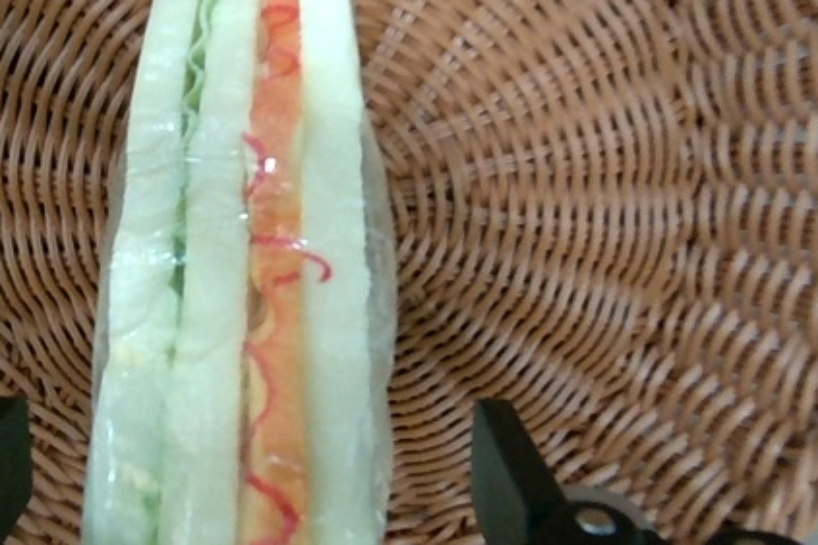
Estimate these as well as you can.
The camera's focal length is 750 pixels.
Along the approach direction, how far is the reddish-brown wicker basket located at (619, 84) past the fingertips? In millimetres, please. 52 mm.
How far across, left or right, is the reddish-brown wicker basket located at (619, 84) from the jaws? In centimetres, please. 9.6 cm right.
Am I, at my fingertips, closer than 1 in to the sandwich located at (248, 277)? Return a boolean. False
